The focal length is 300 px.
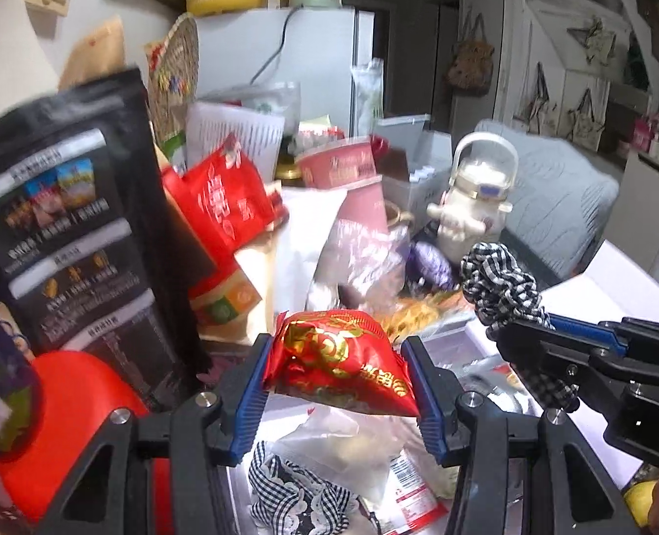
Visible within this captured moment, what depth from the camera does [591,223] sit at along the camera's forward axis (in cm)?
36.6

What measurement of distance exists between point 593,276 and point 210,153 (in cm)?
52.2

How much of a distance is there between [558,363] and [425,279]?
11.65 inches

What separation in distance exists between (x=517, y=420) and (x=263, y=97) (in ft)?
1.37

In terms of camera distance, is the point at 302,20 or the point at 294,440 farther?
the point at 302,20

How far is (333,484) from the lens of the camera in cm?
15.3

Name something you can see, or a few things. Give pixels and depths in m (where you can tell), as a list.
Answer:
- red-and-white label (408, 485): 0.179 m
- red canister (87, 401)
- open white box (476, 357)

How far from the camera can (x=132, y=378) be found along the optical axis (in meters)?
0.16

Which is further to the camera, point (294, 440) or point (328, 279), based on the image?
point (328, 279)

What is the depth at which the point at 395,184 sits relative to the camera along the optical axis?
0.42m

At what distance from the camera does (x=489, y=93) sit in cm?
154.2

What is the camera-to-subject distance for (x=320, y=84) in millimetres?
710

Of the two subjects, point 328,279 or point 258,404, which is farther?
point 328,279

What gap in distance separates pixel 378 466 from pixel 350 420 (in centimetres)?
4.8

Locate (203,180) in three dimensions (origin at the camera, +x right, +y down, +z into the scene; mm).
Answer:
(-150, -103, 325)

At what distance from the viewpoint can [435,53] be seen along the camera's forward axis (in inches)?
89.60

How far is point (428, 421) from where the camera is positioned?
0.08 meters

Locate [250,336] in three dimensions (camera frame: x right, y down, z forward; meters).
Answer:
(-0.064, 0.057, 0.236)
